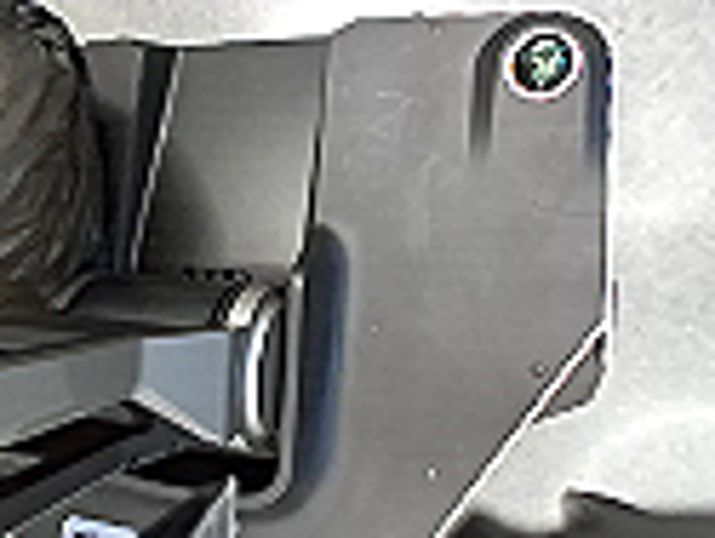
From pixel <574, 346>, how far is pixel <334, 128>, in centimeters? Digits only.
25.0
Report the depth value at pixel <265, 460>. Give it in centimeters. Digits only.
39.0
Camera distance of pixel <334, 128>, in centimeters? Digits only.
43.0
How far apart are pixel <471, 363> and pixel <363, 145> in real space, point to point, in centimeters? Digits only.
19.2
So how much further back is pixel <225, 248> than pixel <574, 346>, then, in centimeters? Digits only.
10.0
